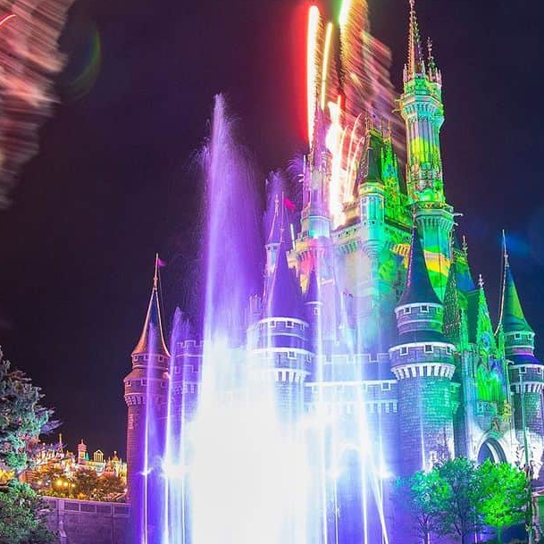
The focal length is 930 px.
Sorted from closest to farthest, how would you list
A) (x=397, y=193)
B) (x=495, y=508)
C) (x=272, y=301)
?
(x=495, y=508)
(x=272, y=301)
(x=397, y=193)

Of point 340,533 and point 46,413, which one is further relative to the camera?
point 340,533

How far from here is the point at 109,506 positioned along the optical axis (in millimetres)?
68209

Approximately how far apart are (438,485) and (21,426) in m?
27.0

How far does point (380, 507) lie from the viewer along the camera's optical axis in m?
58.6

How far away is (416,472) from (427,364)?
7866 millimetres

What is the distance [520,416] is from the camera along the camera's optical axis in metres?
69.4

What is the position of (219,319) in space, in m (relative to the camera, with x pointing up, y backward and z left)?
(-3.69, -72.50, 4.11)

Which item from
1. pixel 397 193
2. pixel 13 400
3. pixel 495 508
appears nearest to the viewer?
pixel 13 400

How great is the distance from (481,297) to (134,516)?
30557 millimetres

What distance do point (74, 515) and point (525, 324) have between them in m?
37.0

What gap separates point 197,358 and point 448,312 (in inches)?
796

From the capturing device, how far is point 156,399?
75.1 metres

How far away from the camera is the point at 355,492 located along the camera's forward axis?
62.3 meters

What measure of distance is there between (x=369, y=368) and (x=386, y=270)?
31.5 feet

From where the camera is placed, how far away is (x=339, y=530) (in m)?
60.1

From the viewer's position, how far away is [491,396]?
224ft

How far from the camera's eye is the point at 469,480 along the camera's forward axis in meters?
54.5

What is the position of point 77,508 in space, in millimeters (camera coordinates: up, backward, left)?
(-17222, -66777, 14127)

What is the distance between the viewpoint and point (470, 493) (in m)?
53.8

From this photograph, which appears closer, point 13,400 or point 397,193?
point 13,400

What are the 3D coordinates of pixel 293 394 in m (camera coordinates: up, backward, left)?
(-8.49, -64.95, -1.46)

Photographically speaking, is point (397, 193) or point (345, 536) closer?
point (345, 536)
